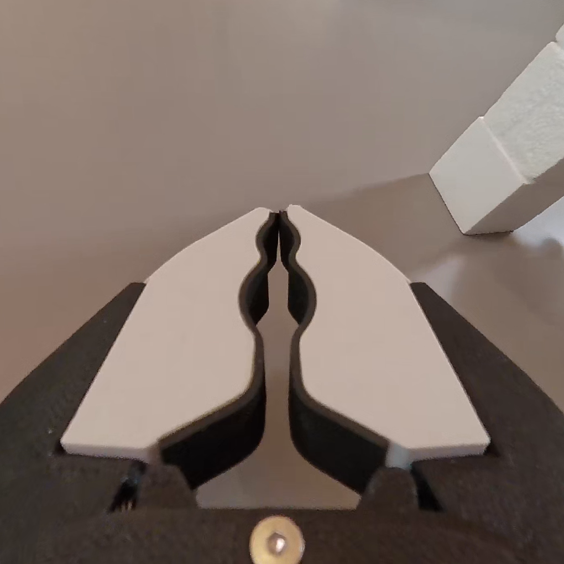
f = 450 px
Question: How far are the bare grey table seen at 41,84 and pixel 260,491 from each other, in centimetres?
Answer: Looks like 21.3 centimetres.

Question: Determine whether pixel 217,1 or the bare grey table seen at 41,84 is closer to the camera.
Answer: The bare grey table seen at 41,84 is closer to the camera.

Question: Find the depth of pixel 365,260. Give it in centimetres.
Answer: Roughly 10.2 centimetres.

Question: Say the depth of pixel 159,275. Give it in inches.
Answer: The depth is 3.8 inches.

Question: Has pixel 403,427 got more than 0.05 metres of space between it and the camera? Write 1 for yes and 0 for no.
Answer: 1

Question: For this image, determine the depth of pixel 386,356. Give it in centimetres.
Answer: 7.9 centimetres, roughly.

